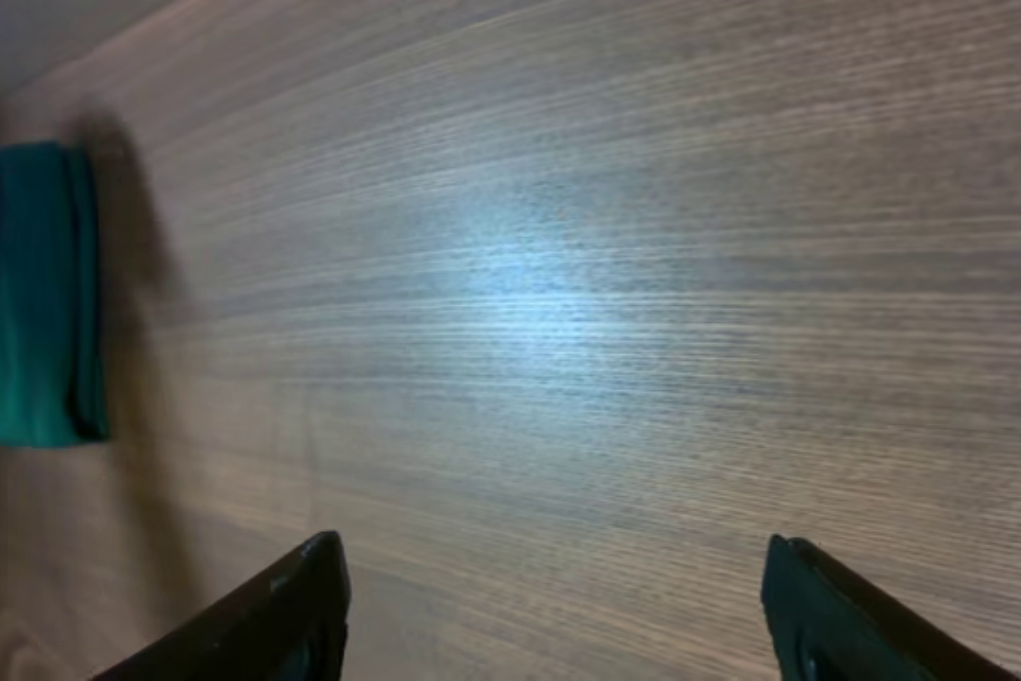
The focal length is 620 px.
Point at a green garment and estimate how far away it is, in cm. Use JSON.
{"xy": [36, 358], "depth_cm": 50.2}
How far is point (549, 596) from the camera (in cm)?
28.3
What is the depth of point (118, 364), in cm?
50.8
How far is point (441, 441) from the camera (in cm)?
31.6
